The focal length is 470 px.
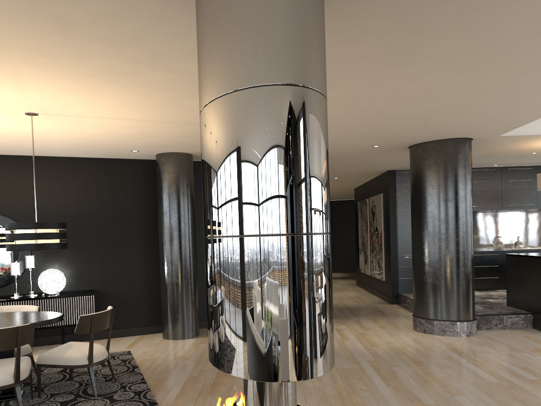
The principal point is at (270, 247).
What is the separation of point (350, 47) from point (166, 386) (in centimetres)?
352

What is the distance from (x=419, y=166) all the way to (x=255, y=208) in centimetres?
540

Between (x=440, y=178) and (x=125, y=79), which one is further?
(x=440, y=178)

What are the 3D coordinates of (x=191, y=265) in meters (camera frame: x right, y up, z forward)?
(-1.17, -0.26, 6.91)

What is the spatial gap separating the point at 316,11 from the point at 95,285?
19.7 feet

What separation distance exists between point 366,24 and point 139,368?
13.9 feet

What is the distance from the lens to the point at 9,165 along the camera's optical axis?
655cm

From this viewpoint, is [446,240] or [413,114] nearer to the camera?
[413,114]

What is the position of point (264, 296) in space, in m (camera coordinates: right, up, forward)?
(-0.02, -0.20, 1.87)

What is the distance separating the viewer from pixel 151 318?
733 centimetres

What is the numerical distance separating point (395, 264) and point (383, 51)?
265 inches

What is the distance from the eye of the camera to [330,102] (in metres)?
4.45

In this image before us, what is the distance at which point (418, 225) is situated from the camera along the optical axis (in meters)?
6.78

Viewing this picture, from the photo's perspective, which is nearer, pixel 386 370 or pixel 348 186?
pixel 386 370

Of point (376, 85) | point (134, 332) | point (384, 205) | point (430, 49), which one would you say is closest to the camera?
point (430, 49)

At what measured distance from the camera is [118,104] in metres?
4.30

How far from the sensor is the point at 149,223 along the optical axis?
730 cm

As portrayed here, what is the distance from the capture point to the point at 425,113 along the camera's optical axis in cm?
499

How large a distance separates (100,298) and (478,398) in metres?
5.32

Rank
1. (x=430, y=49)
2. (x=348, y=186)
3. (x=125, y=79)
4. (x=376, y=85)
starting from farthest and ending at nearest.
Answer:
(x=348, y=186)
(x=376, y=85)
(x=125, y=79)
(x=430, y=49)

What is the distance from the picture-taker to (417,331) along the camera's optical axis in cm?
687

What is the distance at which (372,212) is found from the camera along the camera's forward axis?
1083 centimetres

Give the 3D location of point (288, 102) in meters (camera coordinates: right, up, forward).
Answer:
(0.07, 0.58, 1.85)
